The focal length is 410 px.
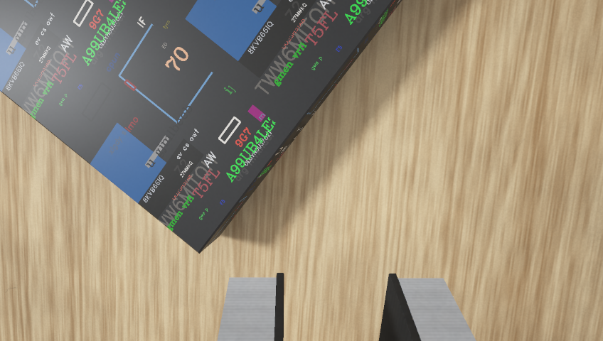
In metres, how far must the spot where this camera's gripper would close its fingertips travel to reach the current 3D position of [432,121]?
0.136

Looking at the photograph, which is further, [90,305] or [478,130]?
[90,305]

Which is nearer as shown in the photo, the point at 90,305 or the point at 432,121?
the point at 432,121

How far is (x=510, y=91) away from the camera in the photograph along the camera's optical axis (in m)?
0.186

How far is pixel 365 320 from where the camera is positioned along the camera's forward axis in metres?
0.212

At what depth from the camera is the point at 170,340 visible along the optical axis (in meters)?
0.230

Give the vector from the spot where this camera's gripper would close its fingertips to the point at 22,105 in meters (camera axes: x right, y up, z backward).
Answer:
(-0.135, 0.059, -0.111)

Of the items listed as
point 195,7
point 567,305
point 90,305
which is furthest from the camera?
point 90,305

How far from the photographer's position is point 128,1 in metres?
0.177

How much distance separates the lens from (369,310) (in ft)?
0.691

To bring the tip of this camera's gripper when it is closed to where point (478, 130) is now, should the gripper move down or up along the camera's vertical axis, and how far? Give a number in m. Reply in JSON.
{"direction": "up", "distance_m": 0.047}

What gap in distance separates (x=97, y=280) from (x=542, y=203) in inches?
9.21

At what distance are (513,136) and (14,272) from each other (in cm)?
27.8

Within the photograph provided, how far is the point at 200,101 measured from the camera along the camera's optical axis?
0.586ft

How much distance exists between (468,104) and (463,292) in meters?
0.091

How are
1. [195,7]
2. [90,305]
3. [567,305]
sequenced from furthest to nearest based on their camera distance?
[90,305] > [567,305] > [195,7]

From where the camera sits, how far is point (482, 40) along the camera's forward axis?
18.5 cm

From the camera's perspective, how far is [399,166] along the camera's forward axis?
0.651 feet

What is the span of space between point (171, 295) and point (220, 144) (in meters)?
0.099

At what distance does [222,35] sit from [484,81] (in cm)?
11.8

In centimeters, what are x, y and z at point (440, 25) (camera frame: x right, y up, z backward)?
(6.3, 6.5, -18.7)

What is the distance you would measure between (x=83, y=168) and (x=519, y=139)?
0.220 m

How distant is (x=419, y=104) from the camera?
0.193 metres

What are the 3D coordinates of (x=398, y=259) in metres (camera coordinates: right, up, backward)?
(0.048, -0.044, -0.205)

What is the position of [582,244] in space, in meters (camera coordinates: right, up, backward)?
(0.130, -0.034, -0.191)

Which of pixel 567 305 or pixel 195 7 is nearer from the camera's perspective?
pixel 195 7

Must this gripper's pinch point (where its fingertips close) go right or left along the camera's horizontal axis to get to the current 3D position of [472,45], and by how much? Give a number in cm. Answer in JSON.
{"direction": "right", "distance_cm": 7.1}
